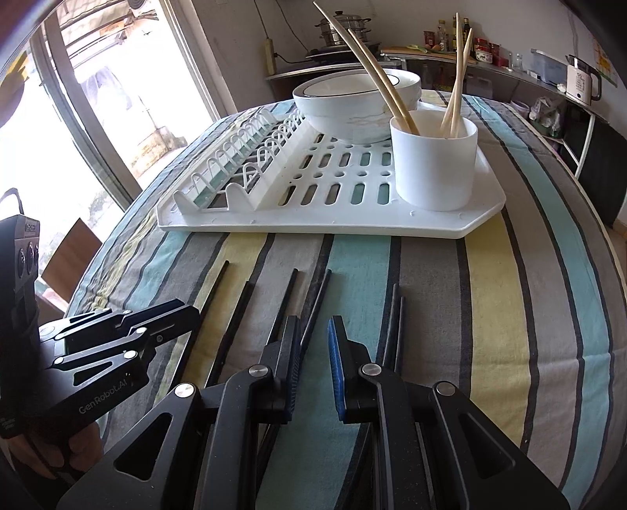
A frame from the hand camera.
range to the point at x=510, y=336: 107 millimeters
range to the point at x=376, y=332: 136 millimeters
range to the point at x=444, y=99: 330 millimeters
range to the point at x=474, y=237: 155 millimeters
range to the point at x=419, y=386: 72 millimeters
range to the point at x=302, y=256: 183 millimeters
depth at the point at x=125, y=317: 129 millimeters
